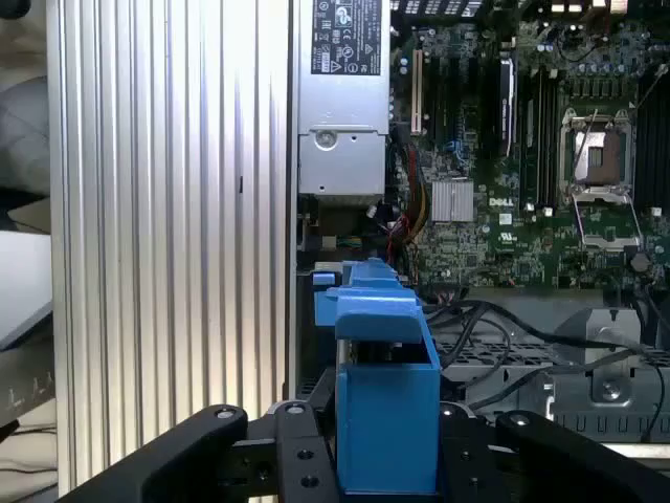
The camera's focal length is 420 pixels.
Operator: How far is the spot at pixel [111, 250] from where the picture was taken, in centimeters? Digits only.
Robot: 46.5
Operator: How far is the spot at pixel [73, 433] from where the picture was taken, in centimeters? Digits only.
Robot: 47.1
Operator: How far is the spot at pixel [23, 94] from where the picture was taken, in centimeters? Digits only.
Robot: 56.1
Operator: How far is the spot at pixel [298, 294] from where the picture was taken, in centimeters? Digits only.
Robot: 32.8
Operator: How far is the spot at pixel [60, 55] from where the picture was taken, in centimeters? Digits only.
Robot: 46.1
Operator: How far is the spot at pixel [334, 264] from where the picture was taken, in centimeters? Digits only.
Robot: 31.6
